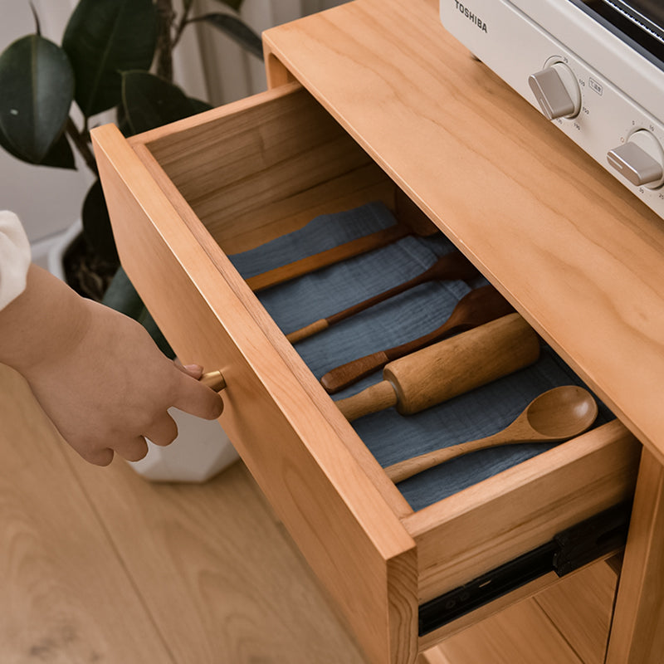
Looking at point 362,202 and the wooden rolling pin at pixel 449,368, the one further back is point 362,202.
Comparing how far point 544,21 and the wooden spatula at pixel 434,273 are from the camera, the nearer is point 544,21.
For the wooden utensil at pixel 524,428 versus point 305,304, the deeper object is point 305,304.
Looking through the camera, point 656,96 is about 1.0 m away.
